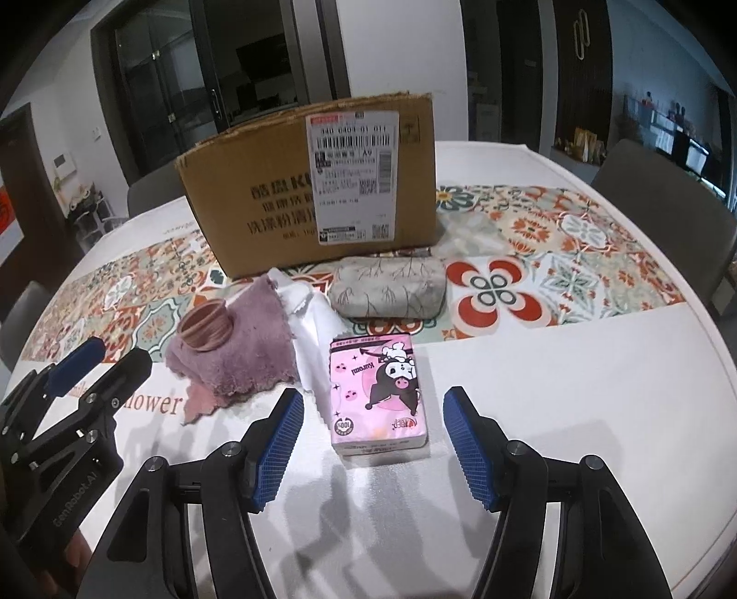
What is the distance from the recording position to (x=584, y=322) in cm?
19.5

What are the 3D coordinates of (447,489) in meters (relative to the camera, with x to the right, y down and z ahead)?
(0.042, 0.097, 0.135)

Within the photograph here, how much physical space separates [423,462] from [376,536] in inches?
2.04

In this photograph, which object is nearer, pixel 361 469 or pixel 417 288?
pixel 361 469

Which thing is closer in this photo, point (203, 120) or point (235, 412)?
point (235, 412)

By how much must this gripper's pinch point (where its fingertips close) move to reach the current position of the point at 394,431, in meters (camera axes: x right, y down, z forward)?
(0.010, 0.022, 0.008)

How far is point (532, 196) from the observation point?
1.173ft

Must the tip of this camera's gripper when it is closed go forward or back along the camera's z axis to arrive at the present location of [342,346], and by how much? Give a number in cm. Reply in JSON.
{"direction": "forward", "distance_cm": 4.9}

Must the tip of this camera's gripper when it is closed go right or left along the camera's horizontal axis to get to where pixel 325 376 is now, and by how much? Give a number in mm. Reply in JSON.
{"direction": "left", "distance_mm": 31}

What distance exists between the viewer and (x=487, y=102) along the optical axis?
2.477 metres

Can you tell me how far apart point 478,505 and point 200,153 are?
0.324m

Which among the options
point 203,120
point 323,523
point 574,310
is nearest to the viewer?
point 323,523

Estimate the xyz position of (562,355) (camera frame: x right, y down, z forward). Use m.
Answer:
(0.144, 0.029, 0.179)

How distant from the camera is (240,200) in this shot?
0.221 meters

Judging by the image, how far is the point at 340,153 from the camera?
20.3cm

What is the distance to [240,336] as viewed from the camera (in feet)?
0.654

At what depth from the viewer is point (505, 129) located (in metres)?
2.581

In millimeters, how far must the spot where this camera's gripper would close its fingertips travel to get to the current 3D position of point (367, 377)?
31

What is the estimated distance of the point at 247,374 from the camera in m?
0.186

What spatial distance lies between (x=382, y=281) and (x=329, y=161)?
11.1 cm

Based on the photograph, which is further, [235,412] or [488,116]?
[488,116]

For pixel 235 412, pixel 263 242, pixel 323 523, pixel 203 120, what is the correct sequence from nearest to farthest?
pixel 323 523
pixel 235 412
pixel 263 242
pixel 203 120

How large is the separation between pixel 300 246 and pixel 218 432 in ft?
0.605

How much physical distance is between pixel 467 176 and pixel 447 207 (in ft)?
0.441

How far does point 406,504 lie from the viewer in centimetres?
13.2

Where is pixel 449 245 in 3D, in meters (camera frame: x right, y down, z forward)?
(0.081, -0.075, 0.284)

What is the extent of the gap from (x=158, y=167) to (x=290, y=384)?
6.712 feet
